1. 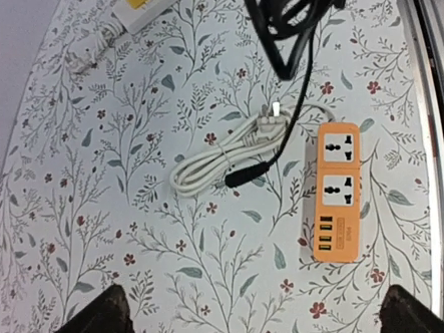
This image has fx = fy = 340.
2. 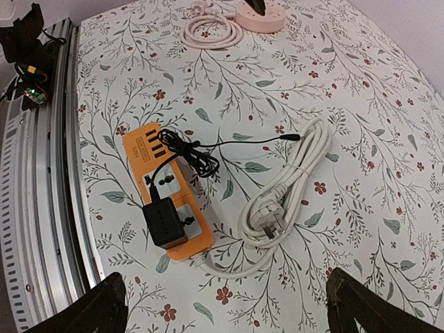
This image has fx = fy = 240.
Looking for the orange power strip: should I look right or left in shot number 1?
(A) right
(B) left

A

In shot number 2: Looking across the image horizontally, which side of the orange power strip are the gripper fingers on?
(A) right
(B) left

A

